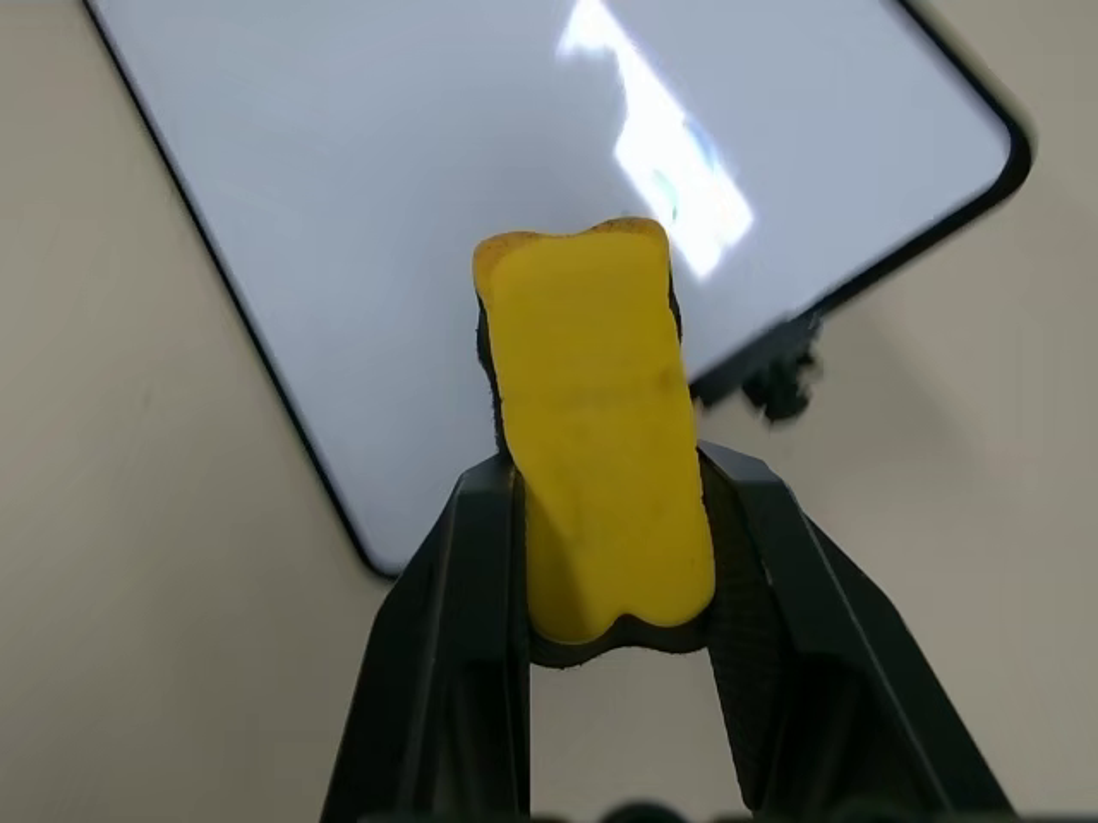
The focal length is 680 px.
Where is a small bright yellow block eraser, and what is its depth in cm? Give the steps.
Location: (601, 436)
Opposite edges: (508, 444), (691, 414)
Size in pixels = sqrt((691 - 508)**2 + (444 - 414)**2) = 185 px
Real size ~ 2.4 cm
Distance from the camera = focal length * real size / size in pixels = 680 * 2.4 / 185 = 8.8 cm
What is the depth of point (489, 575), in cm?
6.7
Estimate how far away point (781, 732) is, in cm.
6.6
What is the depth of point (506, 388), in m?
0.090
